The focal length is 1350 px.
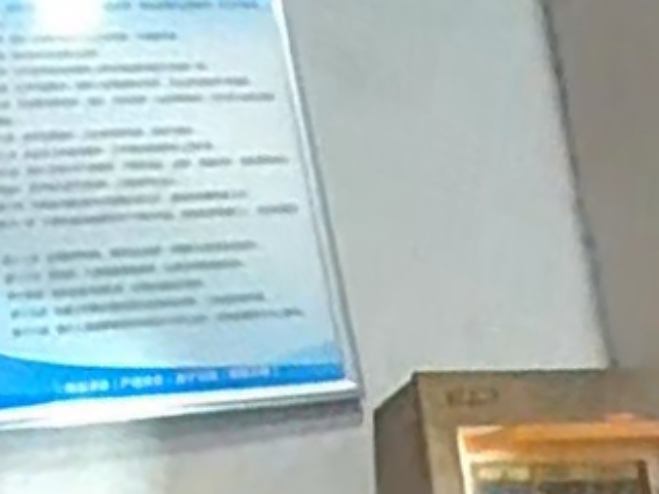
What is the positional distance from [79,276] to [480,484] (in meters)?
0.46

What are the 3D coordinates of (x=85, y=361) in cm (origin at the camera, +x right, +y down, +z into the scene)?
(-24.9, 11.6, 136.3)

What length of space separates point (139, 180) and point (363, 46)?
34.2cm

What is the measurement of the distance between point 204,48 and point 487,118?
0.35 metres

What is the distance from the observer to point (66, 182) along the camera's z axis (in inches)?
56.43

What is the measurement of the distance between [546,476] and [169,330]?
0.41 metres

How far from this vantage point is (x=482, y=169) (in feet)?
5.33

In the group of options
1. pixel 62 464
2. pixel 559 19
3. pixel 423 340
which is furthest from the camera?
pixel 559 19

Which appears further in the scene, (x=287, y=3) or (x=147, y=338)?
(x=287, y=3)

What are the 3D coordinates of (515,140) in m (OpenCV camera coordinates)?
(0.222, -0.126, 1.653)

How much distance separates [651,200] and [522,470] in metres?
0.36

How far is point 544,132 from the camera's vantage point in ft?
5.46

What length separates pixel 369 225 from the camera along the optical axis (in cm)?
153.0

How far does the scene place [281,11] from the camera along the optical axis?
1608mm

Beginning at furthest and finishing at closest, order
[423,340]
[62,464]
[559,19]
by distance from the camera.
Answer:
[559,19] → [423,340] → [62,464]

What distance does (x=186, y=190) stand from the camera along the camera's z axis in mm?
1468

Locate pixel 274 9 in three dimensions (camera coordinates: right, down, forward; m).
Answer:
(-0.065, -0.280, 1.611)

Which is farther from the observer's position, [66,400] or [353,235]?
[353,235]

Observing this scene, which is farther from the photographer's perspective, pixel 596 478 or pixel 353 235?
pixel 353 235

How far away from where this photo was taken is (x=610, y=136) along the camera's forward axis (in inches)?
62.28

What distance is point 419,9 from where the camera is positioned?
1.68 meters

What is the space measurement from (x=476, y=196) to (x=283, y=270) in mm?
274

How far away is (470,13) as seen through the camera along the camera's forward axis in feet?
5.57
